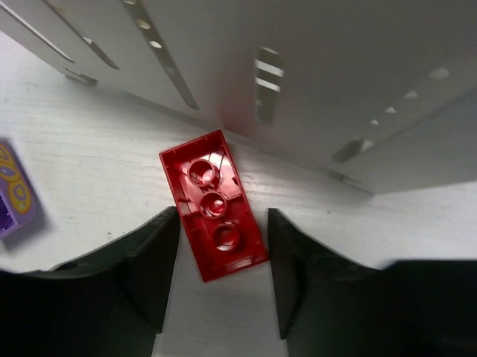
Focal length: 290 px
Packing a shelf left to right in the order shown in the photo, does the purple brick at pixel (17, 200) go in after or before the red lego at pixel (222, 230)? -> before
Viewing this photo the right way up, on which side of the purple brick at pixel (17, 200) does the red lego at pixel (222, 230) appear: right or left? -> right
